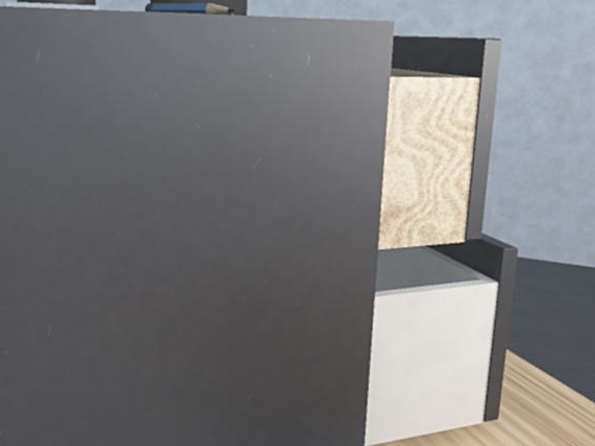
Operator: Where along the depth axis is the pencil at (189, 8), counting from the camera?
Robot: About 0.44 m from the camera.
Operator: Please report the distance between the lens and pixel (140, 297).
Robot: Roughly 0.38 m.
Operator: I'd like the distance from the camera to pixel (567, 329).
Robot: Looks like 2.28 m.
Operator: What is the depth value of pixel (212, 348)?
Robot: About 0.40 m.
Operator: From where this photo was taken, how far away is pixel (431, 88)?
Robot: Its depth is about 0.43 m.
